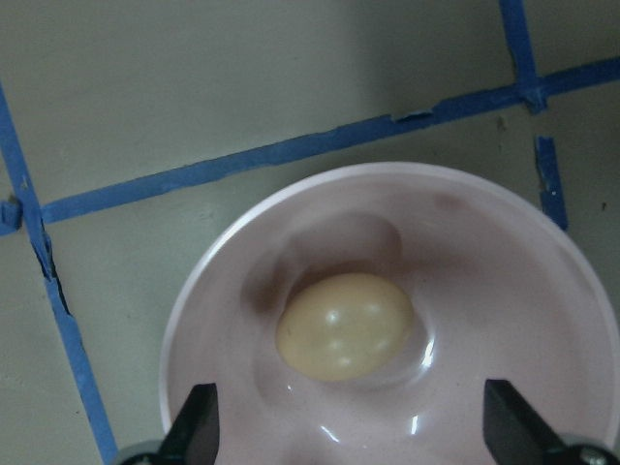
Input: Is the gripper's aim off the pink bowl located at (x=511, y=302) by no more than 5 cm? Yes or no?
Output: no
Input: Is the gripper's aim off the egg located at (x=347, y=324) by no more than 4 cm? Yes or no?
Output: yes
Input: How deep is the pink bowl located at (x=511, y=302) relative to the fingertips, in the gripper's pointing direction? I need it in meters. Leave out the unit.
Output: 0.022
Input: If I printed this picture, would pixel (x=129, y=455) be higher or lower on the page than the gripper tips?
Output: lower
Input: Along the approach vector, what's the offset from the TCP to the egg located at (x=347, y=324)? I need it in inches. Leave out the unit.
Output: 0.8
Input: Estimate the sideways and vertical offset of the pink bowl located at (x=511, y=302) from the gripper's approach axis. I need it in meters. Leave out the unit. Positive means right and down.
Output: [0.066, -0.028]
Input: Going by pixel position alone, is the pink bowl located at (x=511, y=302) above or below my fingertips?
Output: above
